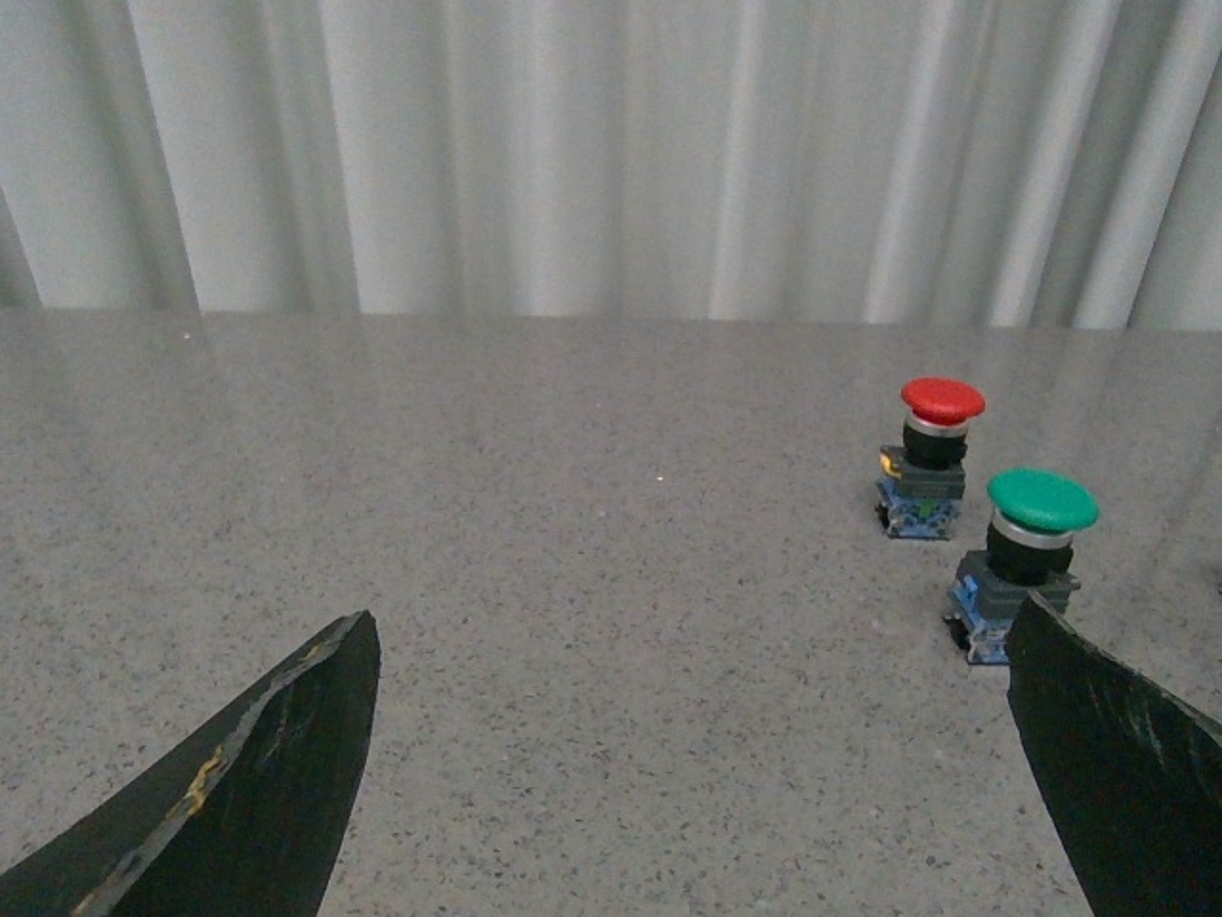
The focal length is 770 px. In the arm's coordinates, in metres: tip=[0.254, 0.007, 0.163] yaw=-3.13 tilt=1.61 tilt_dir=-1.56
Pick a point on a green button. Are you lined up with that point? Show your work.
Green button: pixel (1033, 497)
Where the gripper would land if lowered vertically: below the picture
Gap right in the picture ≈ 0.151 m
Gap up in the picture ≈ 0.164 m
Picture right, in the arm's axes = (cos(yaw), sin(yaw)) = (cos(-3.13), sin(-3.13)) = (-1.000, -0.012)
Picture up, in the arm's axes = (-sin(yaw), cos(yaw)) = (0.012, -1.000)
Move = gap right × picture right + gap up × picture up = 0.151 × (-1.000, -0.012) + 0.164 × (0.012, -1.000) = (-0.149, -0.166) m
New position = tip + move = (0.254, 0.007) + (-0.149, -0.166) = (0.105, -0.159) m
Length of the move = √((-0.149)² + (-0.166)²) = 0.223 m
Lined up (within 0.02 m)? 0.223 ≥ 0.02, so no
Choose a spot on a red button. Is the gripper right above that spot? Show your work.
Red button: pixel (944, 402)
Where the gripper would land if lowered vertically: below the picture
Gap right in the picture ≈ 0.150 m
Gap up in the picture ≈ 0.249 m
Picture right, in the arm's axes = (cos(yaw), sin(yaw)) = (cos(-3.13), sin(-3.13)) = (-1.000, -0.012)
Picture up, in the arm's axes = (-sin(yaw), cos(yaw)) = (0.012, -1.000)
Move = gap right × picture right + gap up × picture up = 0.150 × (-1.000, -0.012) + 0.249 × (0.012, -1.000) = (-0.147, -0.251) m
New position = tip + move = (0.254, 0.007) + (-0.147, -0.251) = (0.107, -0.244) m
Length of the move = √((-0.147)² + (-0.251)²) = 0.291 m
Lined up (within 0.02 m)? 0.291 ≥ 0.02, so no
